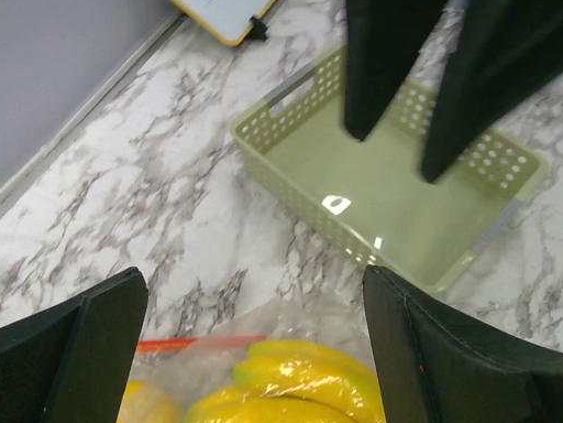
am i right that point (354, 389) is further from camera than point (198, 49) -> nope
depth of point (158, 243)
No need to be exact. Use a full sentence. -> Point (158, 243) is at a depth of 52 centimetres.
Camera-to-point (352, 159) range? No need to be exact. Use a full sentence. -> The image puts point (352, 159) at a depth of 57 centimetres.
Give an estimate of the distance between point (198, 49) and point (354, 389). No need to be exact. Use a full sentence. -> A straight line from point (198, 49) to point (354, 389) would be 57 centimetres long.
